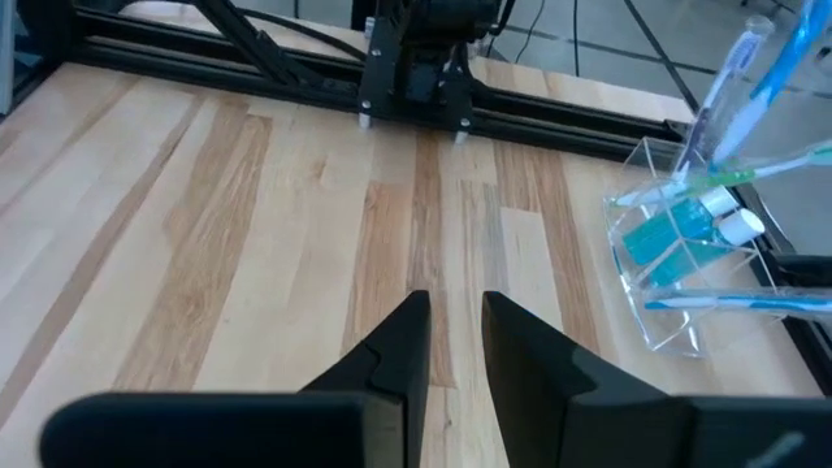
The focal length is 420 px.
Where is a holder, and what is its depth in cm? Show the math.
Pixel: (697, 330)
Opposite edges: (634, 150), (725, 346)
Span in pixels = √((725 − 634)² + (346 − 150)²) = 216 px
Real span ≈ 19.9 cm
Distance = focal length × real span / span in pixels = 420 × 19.9 / 216 = 38.7 cm
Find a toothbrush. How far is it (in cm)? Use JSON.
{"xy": [775, 82], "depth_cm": 27.3}
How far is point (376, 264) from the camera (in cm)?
34.8
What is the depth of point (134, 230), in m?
0.325
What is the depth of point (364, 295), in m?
0.328
